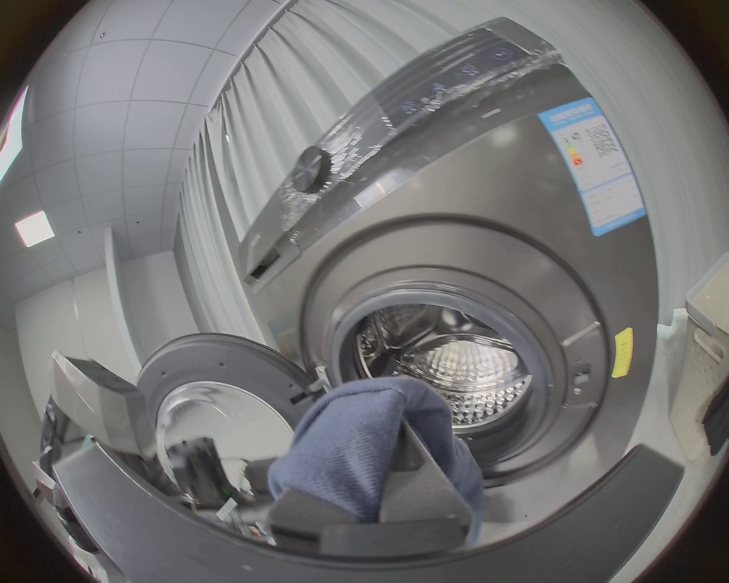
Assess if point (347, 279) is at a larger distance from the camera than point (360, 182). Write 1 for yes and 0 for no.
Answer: 1
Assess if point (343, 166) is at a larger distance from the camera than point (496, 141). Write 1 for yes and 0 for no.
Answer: 1
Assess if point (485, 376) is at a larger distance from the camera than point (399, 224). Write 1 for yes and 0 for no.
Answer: 1
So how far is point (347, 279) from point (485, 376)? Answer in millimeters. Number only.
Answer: 466
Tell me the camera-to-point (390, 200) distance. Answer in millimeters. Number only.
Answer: 184
